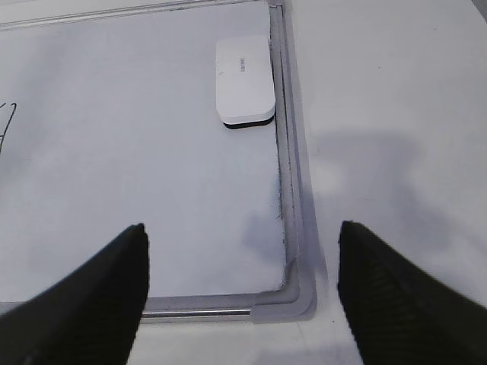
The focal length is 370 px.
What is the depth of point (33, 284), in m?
0.325
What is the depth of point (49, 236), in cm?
35.2
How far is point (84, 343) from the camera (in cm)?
7.7
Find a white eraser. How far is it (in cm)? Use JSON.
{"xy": [246, 96], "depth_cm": 38.8}
